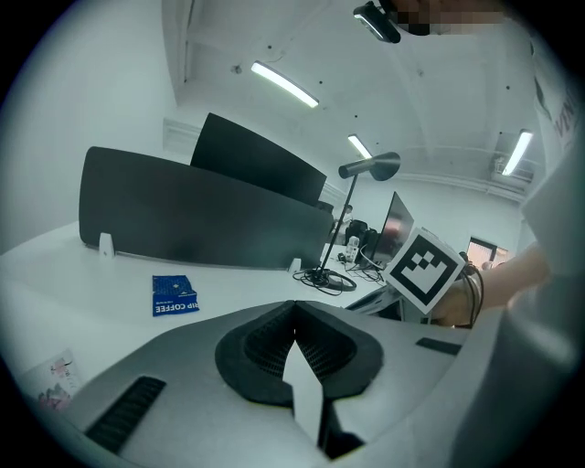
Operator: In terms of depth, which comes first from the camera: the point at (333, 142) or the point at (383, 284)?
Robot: The point at (383, 284)
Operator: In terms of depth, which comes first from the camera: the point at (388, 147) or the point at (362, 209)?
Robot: The point at (388, 147)
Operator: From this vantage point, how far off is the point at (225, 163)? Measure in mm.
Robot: 424 mm
